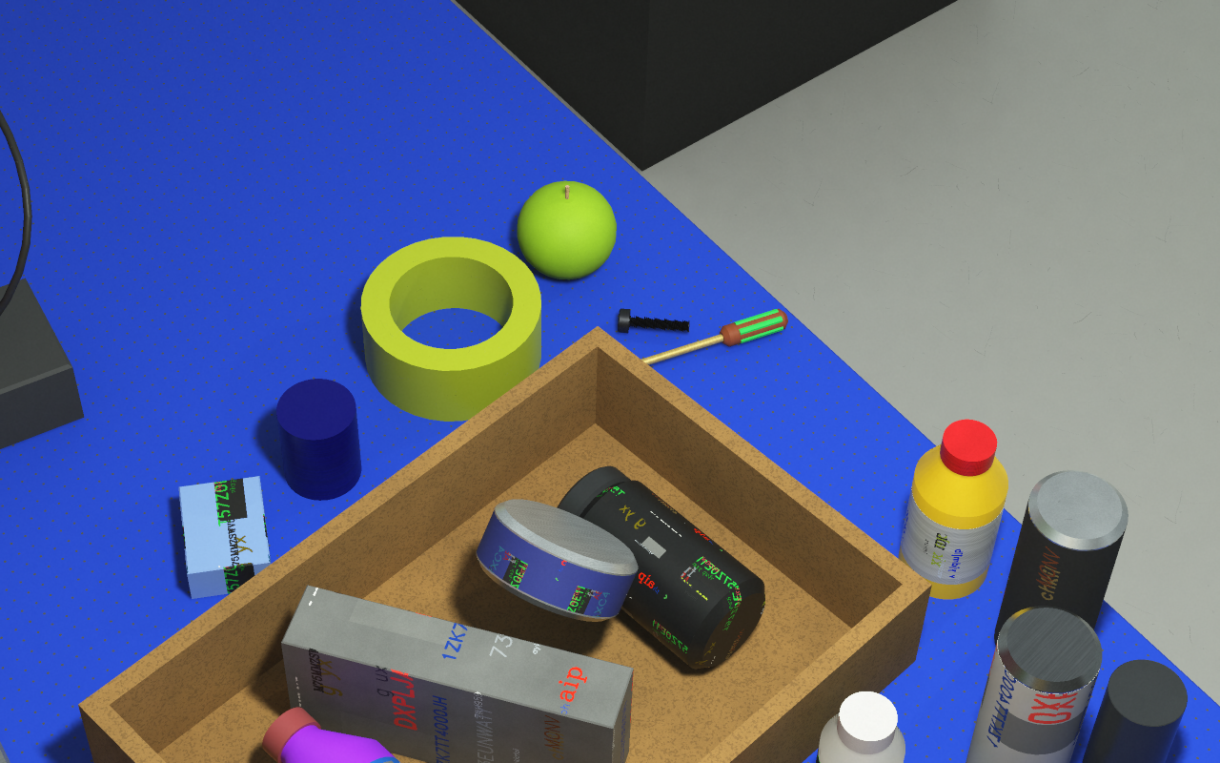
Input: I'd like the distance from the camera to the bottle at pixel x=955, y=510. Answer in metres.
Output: 1.33 m.
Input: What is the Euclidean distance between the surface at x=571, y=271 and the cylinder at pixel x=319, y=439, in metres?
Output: 0.22 m.
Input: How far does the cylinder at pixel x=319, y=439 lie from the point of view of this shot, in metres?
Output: 1.39 m.
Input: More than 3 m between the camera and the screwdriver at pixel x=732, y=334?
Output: No.
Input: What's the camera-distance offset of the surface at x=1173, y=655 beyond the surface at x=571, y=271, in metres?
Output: 0.82 m.
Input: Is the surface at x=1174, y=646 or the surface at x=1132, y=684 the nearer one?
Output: The surface at x=1132, y=684.
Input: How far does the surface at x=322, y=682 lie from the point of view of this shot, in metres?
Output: 1.28 m.
